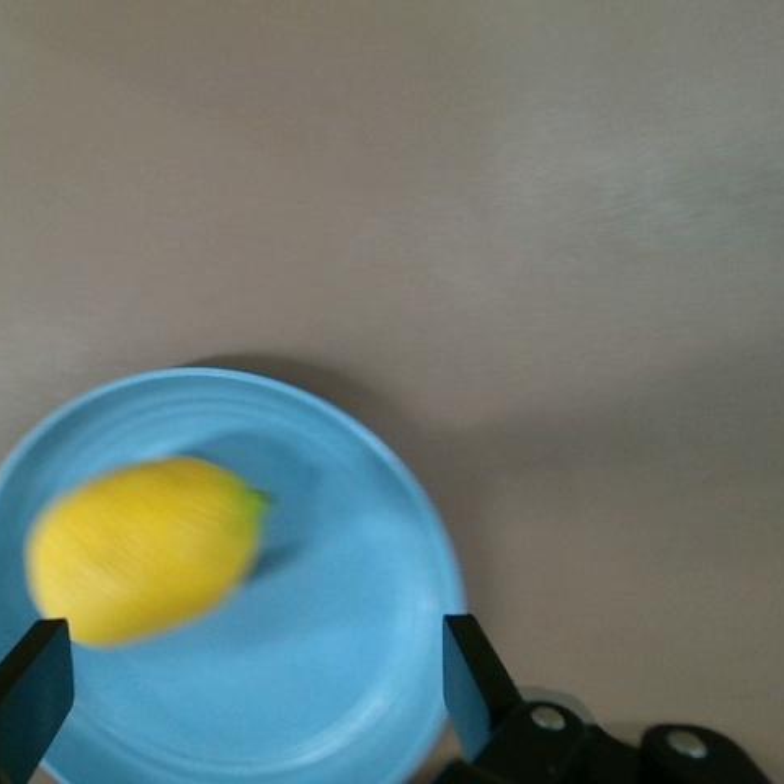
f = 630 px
How does the arm need to move the fingertips, in the gripper frame, to reach the lemon at (146, 546)? A rough figure will do.
left: 40 millimeters / up: 4 millimeters / forward: 46 millimeters

The gripper must shift which way to line up with the blue plate at (306, 681), left or right?
right

Am I supposed to move up or down in my camera frame to point at the blue plate at (306, 681)?
down

